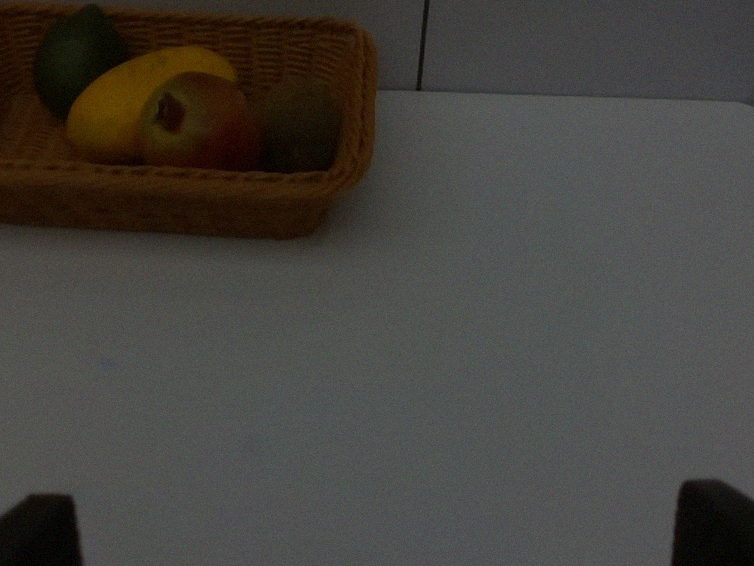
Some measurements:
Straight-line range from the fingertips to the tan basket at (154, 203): 0.432 m.
